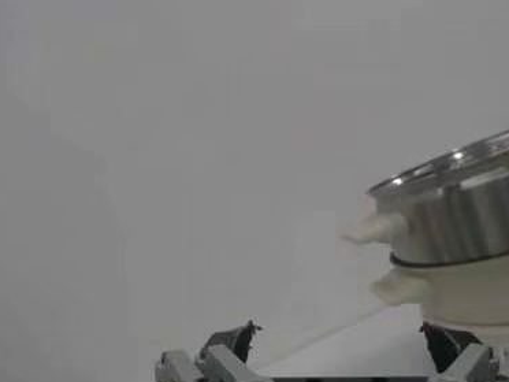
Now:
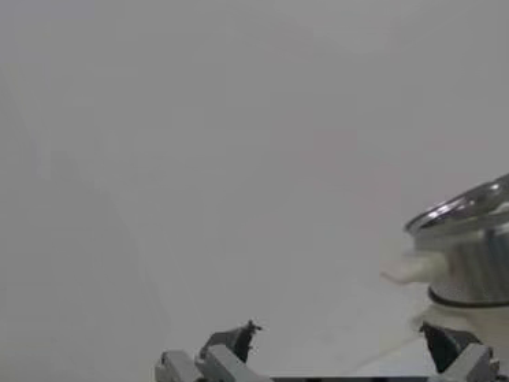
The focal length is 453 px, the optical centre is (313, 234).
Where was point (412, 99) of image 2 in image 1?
[381, 70]
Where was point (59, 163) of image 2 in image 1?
[12, 126]
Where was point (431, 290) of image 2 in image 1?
[392, 253]
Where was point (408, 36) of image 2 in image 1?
[378, 6]
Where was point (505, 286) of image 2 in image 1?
[462, 244]
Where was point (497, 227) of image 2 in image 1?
[455, 185]
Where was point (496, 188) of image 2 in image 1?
[459, 157]
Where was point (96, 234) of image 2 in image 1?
[53, 202]
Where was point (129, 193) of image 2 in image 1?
[88, 160]
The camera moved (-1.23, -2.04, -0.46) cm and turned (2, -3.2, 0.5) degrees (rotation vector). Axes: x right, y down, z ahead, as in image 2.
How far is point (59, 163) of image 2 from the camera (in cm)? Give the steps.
Match in image 1: (12, 126)
Lens distortion: small
With the camera's turn undone = (12, 126) rotated by (-2, 3.2, -0.5) degrees = (48, 148)
Parallax in y = 148 − 163 = -15 px
Pixels from centre = 148 − 234 = -86 px
Depth = (focal length × move down − pixels from centre × move ahead) / parallax = (453 × (-2.04) − (-86) × (-0.46)) / (-15) = (-924.12 − 39.56) / (-15) = -963.68 / (-15) = 64.2 cm
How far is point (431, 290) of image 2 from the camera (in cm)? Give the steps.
Match in image 1: (392, 253)
Lens distortion: small
With the camera's turn undone = (392, 253) rotated by (-2, 3.2, -0.5) degrees = (419, 268)
Parallax in y = 268 − 290 = -22 px
Pixels from centre = 268 − 234 = 34 px
Depth = (focal length × move down − pixels from centre × move ahead) / parallax = (453 × (-2.04) − 34 × (-0.46)) / (-22) = (-924.12 − (-15.64)) / (-22) = -908.48 / (-22) = 41.3 cm
